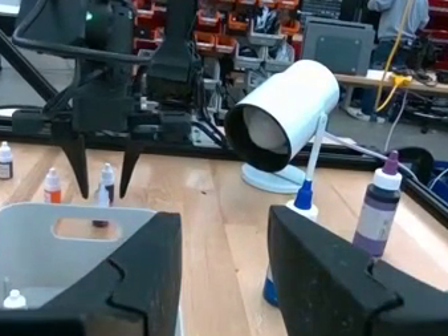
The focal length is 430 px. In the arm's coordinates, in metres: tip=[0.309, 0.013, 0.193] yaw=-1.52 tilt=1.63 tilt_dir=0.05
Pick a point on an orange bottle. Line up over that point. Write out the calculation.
Orange bottle: at (52, 185)
Going straight down, the gripper lands: below the image
Offset right in the image ≈ -0.148 m
Offset up in the image ≈ 0.360 m
Image right, in the arm's axes = (cos(yaw), sin(yaw)) = (cos(-1.52), sin(-1.52)) = (0.051, -0.999)
Image up, in the arm's axes = (-sin(yaw), cos(yaw)) = (0.999, 0.051)
Move = offset right · image right + offset up · image up = -0.148 · (0.051, -0.999) + 0.360 · (0.999, 0.051) = (0.352, 0.166) m
New position = tip + move = (0.309, 0.013) + (0.352, 0.166) = (0.661, 0.179) m
Length of the move = √(0.352² + 0.166²) = 0.389 m
Lined up before the move (within 0.02 m)? 0.389 ≥ 0.02, so no
